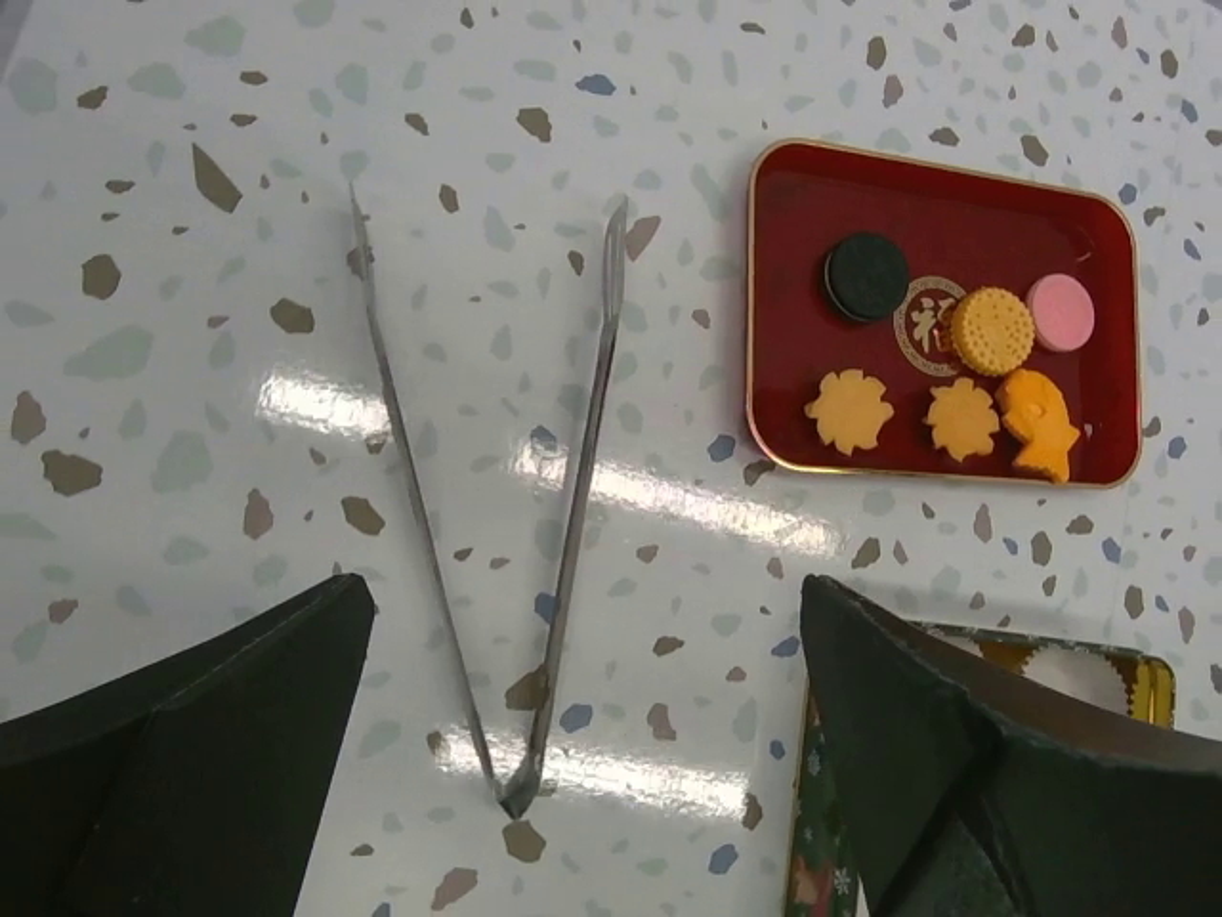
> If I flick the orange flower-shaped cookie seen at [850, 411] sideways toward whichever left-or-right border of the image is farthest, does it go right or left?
left
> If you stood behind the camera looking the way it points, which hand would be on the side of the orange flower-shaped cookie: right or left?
right
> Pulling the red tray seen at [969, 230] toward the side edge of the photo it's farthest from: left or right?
left
